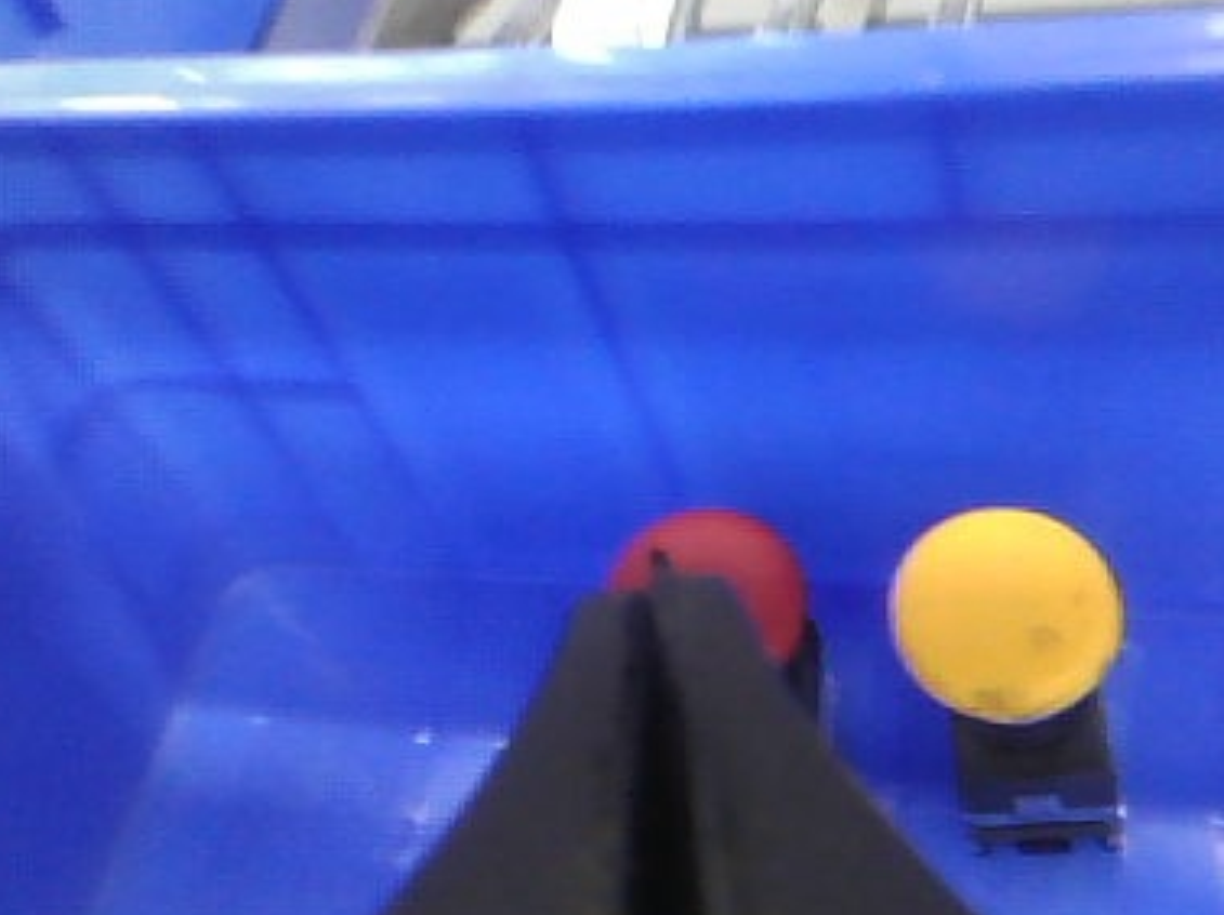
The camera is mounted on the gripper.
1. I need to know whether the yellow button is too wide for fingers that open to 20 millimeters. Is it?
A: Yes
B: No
A
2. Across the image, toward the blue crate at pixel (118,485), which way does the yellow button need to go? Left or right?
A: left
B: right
A
